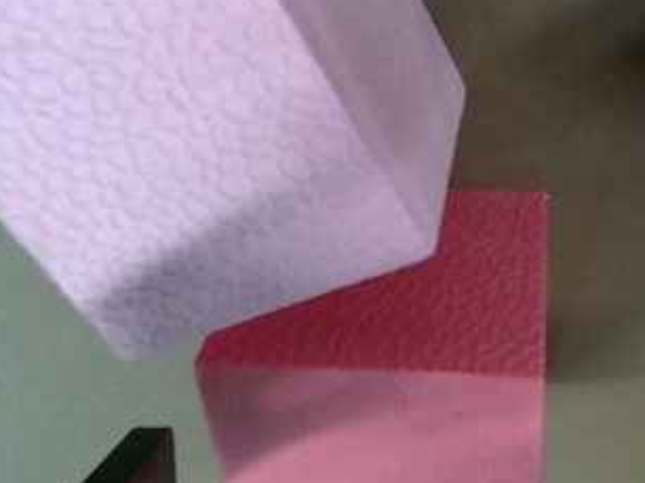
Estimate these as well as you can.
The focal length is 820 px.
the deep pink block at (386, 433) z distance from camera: 14.6 centimetres.
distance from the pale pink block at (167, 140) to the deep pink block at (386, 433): 6.4 centimetres.
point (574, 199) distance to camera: 17.6 centimetres.
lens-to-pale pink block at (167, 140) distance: 11.7 centimetres.
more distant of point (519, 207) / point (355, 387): Point (519, 207).
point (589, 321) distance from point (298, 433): 8.2 centimetres.
